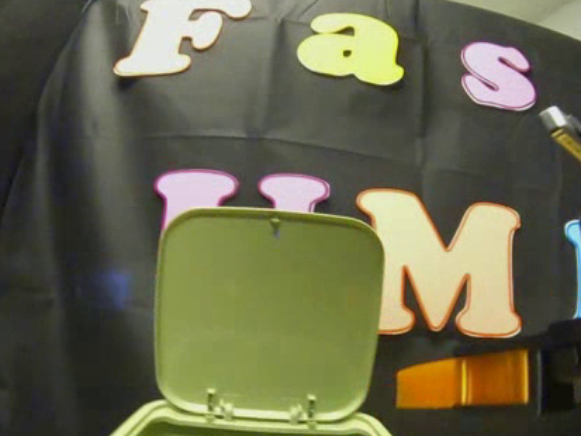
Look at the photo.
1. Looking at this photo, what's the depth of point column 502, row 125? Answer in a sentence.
I'd say 87.3 cm.
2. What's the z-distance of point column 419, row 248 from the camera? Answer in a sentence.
It's 77.2 cm away.
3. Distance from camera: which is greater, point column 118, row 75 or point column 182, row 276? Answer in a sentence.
That's point column 118, row 75.
